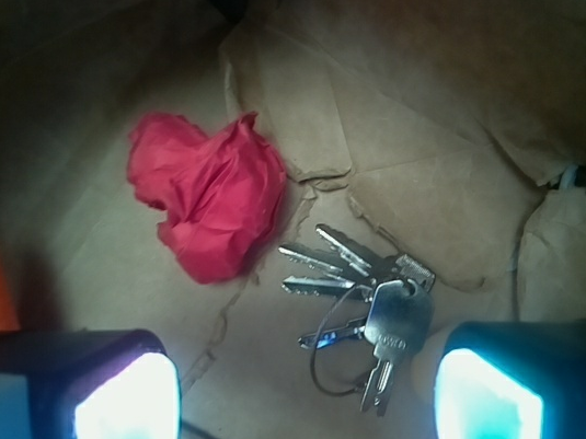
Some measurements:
<question>Any silver keys in view? (yes/no)</question>
<answer>yes</answer>
<question>Between the spot at column 549, row 164 and the crumpled red cloth, what's closest to the camera? Answer in a sentence.</question>
<answer>The spot at column 549, row 164 and the crumpled red cloth differ in depth, and the closer of them is the crumpled red cloth.</answer>
<question>I need to know: is the spot at column 364, row 3 over 0.2 m from the camera? (yes/no)</question>
<answer>no</answer>
